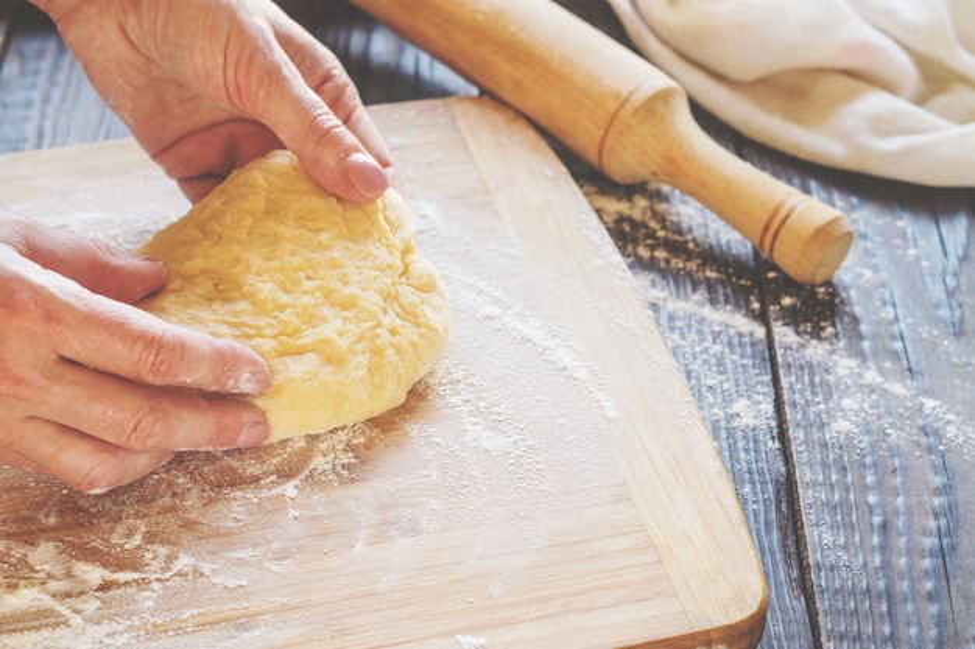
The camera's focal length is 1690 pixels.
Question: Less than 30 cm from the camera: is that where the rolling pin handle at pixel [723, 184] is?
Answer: no

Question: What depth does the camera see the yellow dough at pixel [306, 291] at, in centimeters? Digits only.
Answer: 61.0

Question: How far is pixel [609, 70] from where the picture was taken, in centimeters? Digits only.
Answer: 72.2

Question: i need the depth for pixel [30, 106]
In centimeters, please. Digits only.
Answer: 79.0

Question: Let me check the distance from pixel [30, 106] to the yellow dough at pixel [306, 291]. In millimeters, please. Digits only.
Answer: 250

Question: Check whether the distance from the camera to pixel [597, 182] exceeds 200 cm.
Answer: no

